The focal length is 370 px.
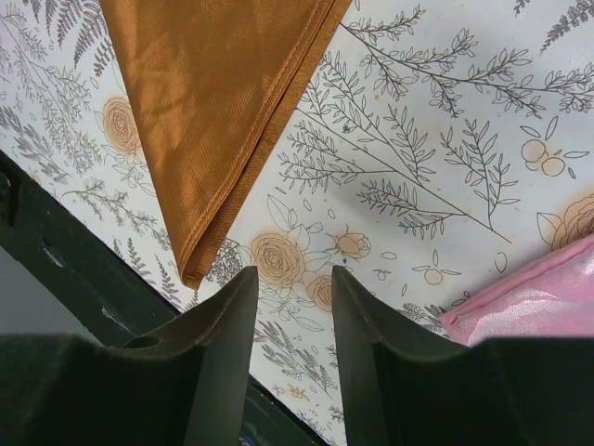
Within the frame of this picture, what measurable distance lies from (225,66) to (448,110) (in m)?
0.120

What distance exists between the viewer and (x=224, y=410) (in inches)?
3.31

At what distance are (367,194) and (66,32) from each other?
0.783ft

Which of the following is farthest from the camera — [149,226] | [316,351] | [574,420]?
[149,226]

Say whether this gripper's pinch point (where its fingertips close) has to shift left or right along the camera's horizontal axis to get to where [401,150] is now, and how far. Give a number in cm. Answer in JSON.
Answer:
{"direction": "right", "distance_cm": 5.3}

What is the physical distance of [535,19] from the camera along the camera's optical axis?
0.460 feet

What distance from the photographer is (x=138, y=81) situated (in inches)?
9.05

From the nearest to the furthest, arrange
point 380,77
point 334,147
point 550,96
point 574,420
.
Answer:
point 574,420
point 550,96
point 380,77
point 334,147

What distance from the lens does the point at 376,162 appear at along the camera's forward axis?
187 millimetres

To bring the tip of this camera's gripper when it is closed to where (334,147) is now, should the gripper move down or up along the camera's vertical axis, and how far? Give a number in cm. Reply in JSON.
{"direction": "up", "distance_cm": 6.2}

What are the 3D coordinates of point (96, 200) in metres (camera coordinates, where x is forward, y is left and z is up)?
(0.303, 0.168, 0.022)

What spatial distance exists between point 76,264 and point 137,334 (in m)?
0.093

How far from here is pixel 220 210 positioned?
233 millimetres

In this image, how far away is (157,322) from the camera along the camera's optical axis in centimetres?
32.8

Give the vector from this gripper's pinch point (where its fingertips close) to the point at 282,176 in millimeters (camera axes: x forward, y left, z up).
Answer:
(66, 7, 49)

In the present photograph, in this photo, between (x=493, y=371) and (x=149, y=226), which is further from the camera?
(x=149, y=226)

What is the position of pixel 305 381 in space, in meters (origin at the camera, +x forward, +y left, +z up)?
(0.267, -0.006, -0.113)

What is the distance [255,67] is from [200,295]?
17.5 centimetres

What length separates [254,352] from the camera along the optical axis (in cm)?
28.1

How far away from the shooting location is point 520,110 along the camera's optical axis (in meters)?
0.152

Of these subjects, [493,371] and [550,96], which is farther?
[550,96]

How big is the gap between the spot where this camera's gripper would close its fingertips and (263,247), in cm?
9.4

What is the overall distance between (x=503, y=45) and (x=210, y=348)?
160mm

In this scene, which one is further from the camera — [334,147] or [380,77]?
[334,147]

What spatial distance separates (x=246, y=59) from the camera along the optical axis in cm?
19.4

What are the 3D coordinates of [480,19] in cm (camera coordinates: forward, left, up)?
(14.8, -7.5, 8.5)

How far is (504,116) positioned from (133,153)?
0.236 meters
